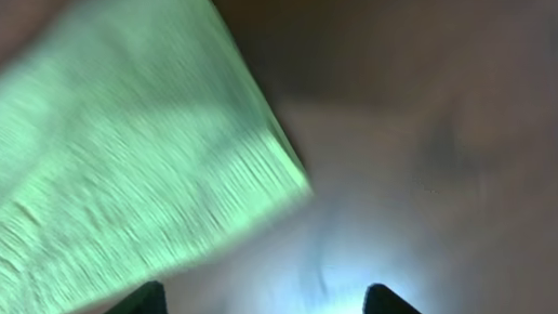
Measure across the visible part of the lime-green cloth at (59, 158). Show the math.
True span: about 14.2 cm
Edges: (16, 61), (119, 290)
Span in the image = sqrt((119 - 16)^2 + (290 - 61)^2) = 251 px
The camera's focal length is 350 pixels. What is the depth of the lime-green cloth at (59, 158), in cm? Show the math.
Depth = focal length * true span / span in the image = 350 * 14.2 / 251 = 19.8 cm
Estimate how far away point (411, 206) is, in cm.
17.8
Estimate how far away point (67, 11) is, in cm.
18.3
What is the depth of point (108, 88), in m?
0.19
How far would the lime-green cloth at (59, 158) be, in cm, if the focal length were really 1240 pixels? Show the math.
Depth = focal length * true span / span in the image = 1240 * 14.2 / 251 = 70.2 cm
